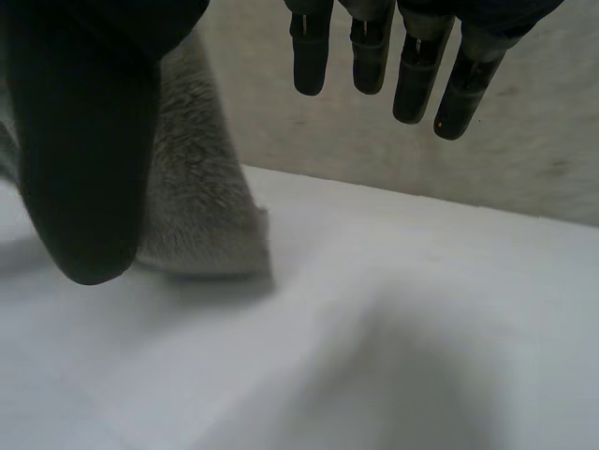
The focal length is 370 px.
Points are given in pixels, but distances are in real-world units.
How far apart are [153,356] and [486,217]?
461 mm

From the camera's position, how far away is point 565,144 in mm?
490

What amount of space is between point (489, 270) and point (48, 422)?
0.428 meters

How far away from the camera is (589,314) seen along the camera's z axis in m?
0.335

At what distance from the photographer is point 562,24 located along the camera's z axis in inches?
18.13

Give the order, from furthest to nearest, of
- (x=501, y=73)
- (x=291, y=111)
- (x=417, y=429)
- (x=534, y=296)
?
(x=291, y=111), (x=501, y=73), (x=534, y=296), (x=417, y=429)

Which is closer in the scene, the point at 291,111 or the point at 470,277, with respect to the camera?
the point at 470,277

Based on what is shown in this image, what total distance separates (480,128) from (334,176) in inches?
10.04

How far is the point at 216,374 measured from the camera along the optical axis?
0.296m

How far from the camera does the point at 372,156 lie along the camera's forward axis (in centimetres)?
64.0

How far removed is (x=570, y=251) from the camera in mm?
434

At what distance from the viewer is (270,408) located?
0.874ft

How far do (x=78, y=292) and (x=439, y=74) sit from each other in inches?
22.17

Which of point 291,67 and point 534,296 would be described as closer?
point 534,296

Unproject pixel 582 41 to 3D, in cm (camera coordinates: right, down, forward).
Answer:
(35.6, -22.4, 45.5)

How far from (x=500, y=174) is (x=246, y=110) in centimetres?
48.8

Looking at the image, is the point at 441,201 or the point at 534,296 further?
the point at 441,201

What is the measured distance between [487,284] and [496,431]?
0.171 m

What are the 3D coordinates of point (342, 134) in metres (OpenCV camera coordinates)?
(0.082, -0.157, 0.662)

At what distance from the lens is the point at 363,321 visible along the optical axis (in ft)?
1.112

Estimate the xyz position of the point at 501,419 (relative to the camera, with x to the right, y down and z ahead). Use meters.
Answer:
(0.140, 0.135, 0.249)

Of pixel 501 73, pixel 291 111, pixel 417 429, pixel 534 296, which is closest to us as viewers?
pixel 417 429

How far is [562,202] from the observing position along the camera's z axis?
0.508m
